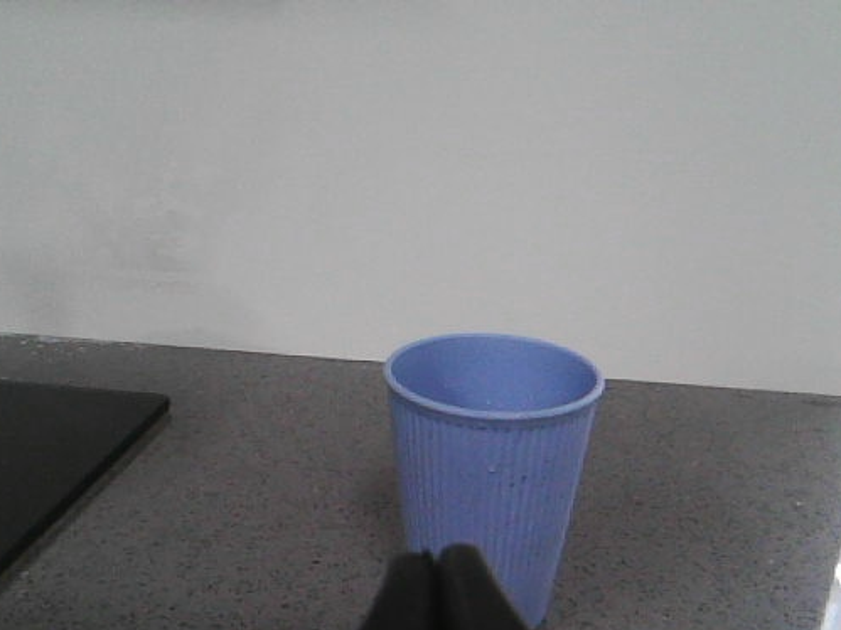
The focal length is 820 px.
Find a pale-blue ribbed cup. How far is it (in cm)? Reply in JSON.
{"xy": [506, 420], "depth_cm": 26.4}
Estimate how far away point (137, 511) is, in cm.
40.4
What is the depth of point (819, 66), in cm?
47.6
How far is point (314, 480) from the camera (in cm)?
43.8
